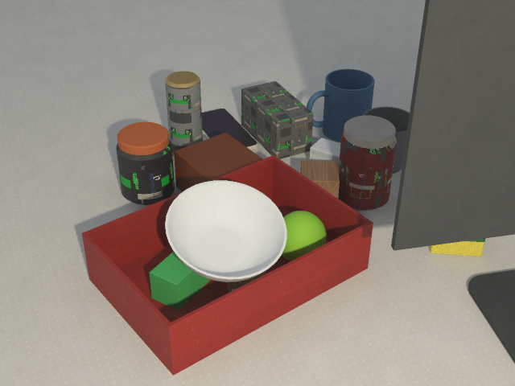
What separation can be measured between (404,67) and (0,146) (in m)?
0.775

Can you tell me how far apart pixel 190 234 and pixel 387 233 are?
286 millimetres

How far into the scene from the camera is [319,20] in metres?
1.672

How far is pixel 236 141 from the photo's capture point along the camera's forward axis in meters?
1.116

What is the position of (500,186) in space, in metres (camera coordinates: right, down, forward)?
(0.247, -0.006, 0.758)

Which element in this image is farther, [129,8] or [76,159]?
[129,8]

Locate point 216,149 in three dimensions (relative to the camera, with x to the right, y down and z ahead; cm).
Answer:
(-6.0, -6.3, 109.5)

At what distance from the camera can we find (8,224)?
1049 mm

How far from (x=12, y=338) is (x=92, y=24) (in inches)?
37.30

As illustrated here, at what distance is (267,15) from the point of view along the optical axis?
1.693 metres

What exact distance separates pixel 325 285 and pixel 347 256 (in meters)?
0.044

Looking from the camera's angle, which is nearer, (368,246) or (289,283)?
(289,283)

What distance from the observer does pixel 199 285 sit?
3.049 feet

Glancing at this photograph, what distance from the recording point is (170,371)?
82.8 centimetres

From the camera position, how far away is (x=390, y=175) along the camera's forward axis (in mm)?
1063

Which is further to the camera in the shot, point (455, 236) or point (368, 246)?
point (368, 246)

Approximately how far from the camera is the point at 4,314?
2.962 ft
